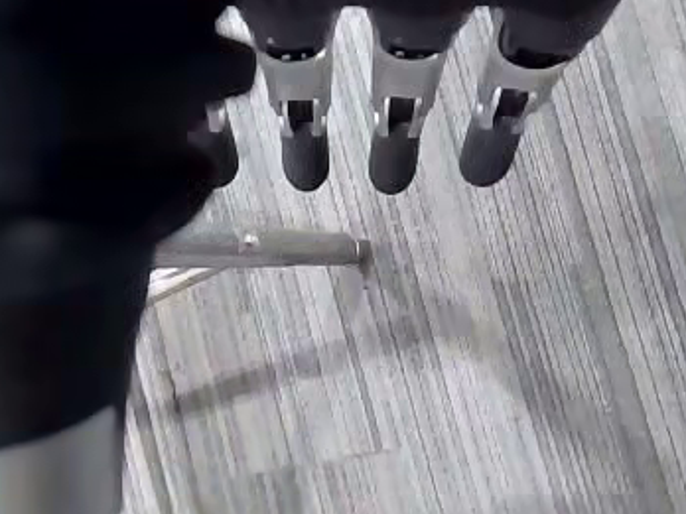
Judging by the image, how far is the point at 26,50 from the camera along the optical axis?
0.045 meters

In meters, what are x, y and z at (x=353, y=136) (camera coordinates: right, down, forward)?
(0.010, -0.126, 0.642)

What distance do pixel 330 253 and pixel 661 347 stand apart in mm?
305

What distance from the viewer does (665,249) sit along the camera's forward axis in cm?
53.2

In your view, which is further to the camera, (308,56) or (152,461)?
(152,461)

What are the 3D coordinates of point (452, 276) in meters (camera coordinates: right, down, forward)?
(0.108, 0.020, 0.607)

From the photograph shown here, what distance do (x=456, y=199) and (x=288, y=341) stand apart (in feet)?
0.816

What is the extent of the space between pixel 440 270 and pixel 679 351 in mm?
216

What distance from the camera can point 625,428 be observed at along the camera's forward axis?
549mm

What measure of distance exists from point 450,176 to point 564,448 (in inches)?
11.07

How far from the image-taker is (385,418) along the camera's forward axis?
0.643 metres

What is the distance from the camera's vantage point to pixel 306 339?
679 millimetres

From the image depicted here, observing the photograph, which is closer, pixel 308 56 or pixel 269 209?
pixel 308 56

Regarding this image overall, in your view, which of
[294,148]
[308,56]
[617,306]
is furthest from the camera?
[617,306]

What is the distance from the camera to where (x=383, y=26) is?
112mm

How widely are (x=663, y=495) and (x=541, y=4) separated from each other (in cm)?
57.5

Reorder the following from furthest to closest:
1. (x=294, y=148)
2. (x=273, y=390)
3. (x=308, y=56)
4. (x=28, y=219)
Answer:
(x=273, y=390), (x=294, y=148), (x=308, y=56), (x=28, y=219)

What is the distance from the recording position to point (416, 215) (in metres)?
0.619

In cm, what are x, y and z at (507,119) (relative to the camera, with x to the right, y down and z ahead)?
(4.0, -3.4, 15.2)

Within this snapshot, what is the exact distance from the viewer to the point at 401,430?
63.5 centimetres

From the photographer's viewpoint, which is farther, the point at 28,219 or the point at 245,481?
the point at 245,481

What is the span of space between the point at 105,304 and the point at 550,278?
1.815 feet

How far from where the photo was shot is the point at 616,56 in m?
0.541
